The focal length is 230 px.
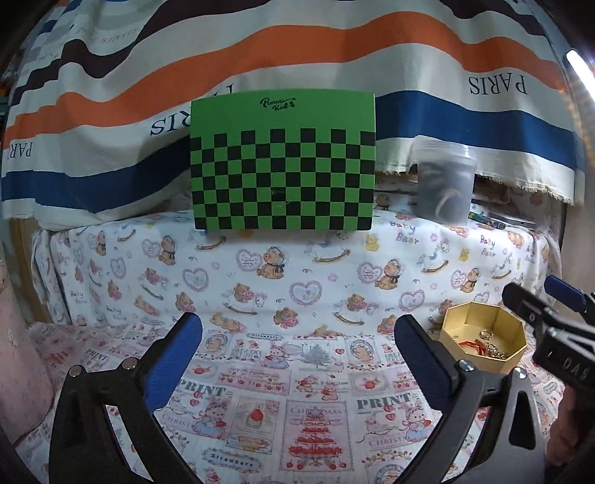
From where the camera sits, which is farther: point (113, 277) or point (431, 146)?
point (113, 277)

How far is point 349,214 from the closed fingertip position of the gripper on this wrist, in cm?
10.9

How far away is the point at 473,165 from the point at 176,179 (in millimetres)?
415

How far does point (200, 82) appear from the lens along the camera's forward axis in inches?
8.48

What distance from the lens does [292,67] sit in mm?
233

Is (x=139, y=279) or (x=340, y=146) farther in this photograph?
(x=139, y=279)

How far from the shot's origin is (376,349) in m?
0.24

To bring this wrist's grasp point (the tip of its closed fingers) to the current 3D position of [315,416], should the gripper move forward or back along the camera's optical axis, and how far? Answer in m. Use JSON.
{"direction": "forward", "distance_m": 0.027}

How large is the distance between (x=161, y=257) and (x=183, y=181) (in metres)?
0.13

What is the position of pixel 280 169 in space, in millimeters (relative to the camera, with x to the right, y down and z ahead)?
(-13, -68, 190)

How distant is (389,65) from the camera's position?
21.0 centimetres

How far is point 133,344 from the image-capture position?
22.3 centimetres

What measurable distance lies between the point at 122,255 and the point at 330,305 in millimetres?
281

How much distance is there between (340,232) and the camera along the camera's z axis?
22.9 centimetres

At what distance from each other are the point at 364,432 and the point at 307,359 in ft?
0.35

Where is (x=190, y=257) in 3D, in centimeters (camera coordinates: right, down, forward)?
(-12.2, 1.1, 24.5)

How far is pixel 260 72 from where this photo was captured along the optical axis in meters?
0.22

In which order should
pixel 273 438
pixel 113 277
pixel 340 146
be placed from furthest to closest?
pixel 113 277 > pixel 340 146 > pixel 273 438

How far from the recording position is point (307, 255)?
239mm

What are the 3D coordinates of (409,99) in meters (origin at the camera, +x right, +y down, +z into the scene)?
(0.139, -0.182, 0.209)

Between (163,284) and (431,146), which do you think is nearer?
(431,146)

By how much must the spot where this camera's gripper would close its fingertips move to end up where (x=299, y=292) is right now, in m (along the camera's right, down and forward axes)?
(0.005, 0.014, 0.122)

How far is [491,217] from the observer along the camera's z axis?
29.3cm

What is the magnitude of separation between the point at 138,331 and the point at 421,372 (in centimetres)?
33.4

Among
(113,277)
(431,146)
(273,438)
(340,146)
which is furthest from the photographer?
(113,277)

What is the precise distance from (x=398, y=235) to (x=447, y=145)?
0.13 m

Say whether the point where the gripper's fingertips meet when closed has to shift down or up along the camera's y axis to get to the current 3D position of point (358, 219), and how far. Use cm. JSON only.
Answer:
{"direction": "up", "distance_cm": 6.1}
